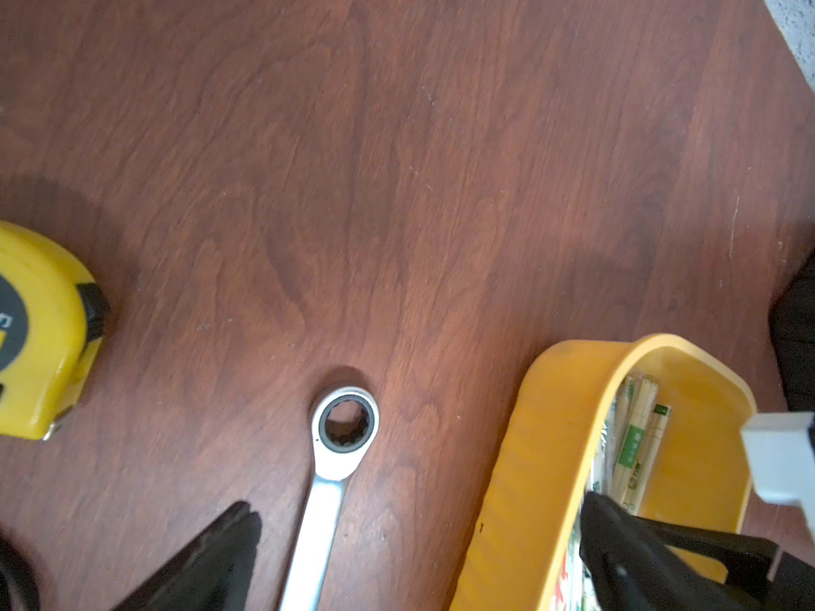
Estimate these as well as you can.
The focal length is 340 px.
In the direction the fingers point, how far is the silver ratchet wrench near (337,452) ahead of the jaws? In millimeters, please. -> 48
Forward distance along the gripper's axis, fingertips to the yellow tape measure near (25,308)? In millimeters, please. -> 24
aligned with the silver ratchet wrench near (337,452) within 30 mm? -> no
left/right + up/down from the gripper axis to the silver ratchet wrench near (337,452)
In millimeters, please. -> left: 40 and down: 35
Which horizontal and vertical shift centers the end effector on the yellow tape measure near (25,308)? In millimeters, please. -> left: 114 and up: 45
